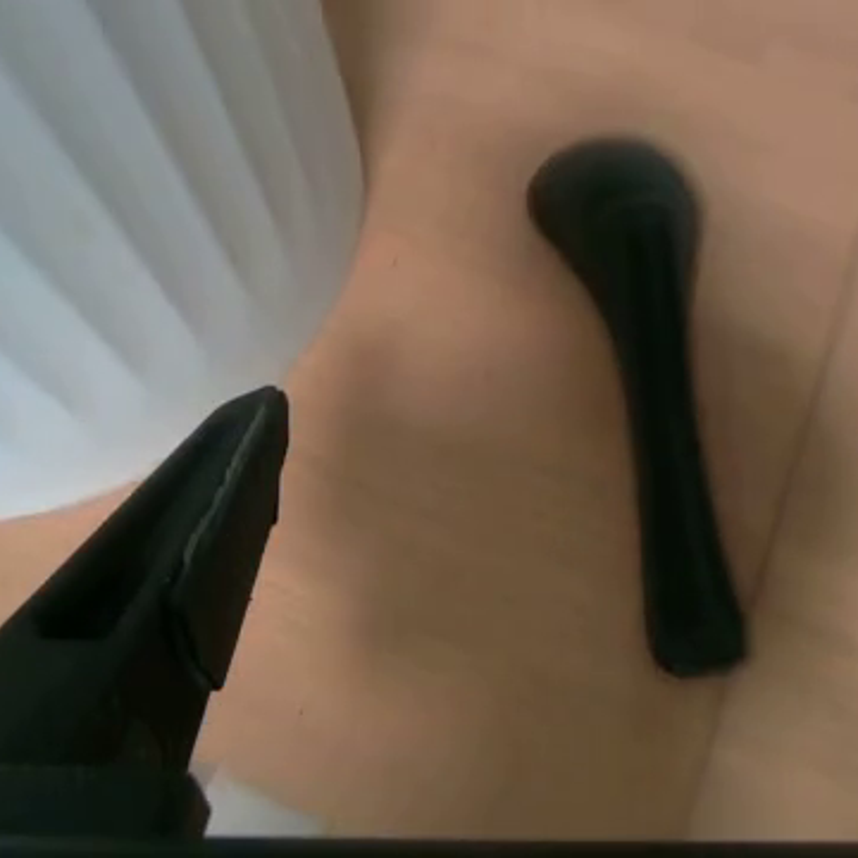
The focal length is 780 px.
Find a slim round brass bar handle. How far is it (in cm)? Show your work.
Position in the image: (613, 206)
Edges: (596, 141), (738, 661)
Size in pixels = sqrt((738 - 596)^2 + (661 - 141)^2) = 539 px
Physical size: about 13.1 cm
Depth = focal length * physical size / size in pixels = 780 * 13.1 / 539 = 19.0 cm
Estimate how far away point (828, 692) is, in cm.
16.3
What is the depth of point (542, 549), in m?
0.17
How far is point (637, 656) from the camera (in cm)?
16.5
